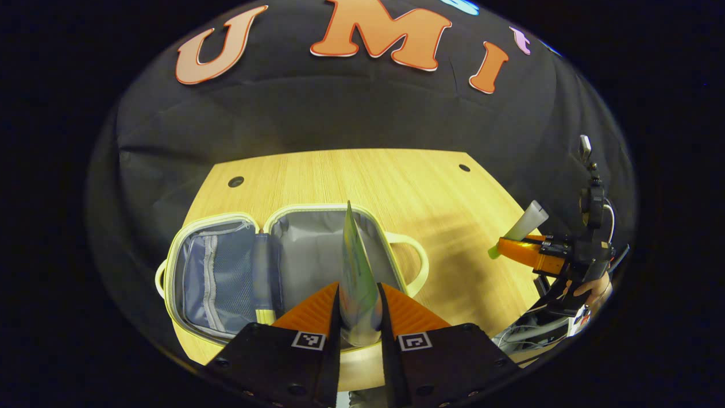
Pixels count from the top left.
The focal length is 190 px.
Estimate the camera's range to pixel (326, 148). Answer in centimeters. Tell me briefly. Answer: Relative to the camera, pixel (326, 148) sits at a depth of 63.5 cm.
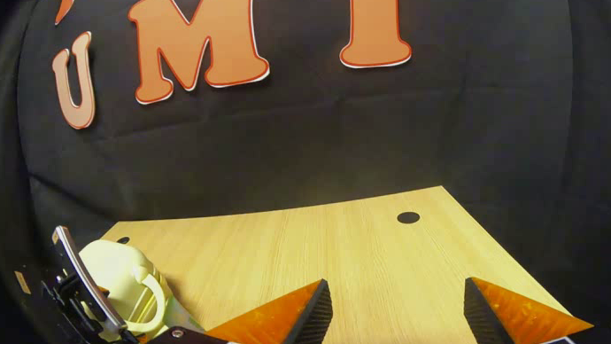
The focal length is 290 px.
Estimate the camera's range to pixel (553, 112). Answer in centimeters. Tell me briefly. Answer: Relative to the camera, pixel (553, 112) sits at a depth of 49.9 cm.
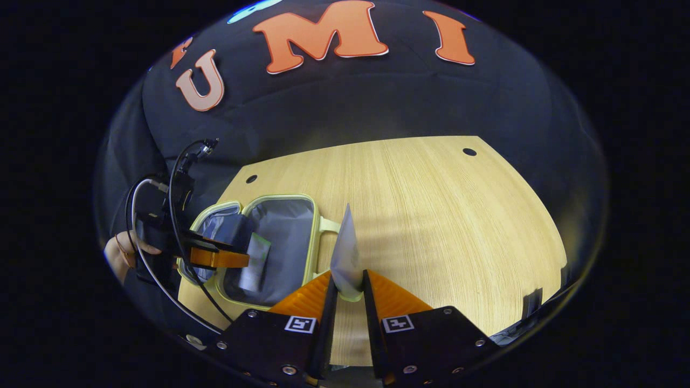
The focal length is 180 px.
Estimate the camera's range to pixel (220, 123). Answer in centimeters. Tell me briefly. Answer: Relative to the camera, pixel (220, 123) sits at a depth of 49.7 cm.
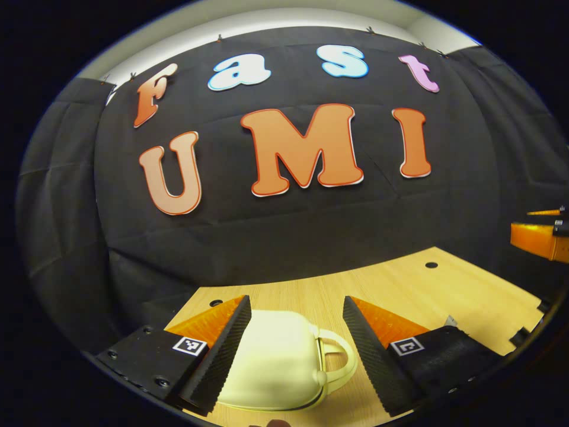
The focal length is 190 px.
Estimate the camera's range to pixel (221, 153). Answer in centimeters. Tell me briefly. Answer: Relative to the camera, pixel (221, 153) sits at a depth of 54.9 cm.
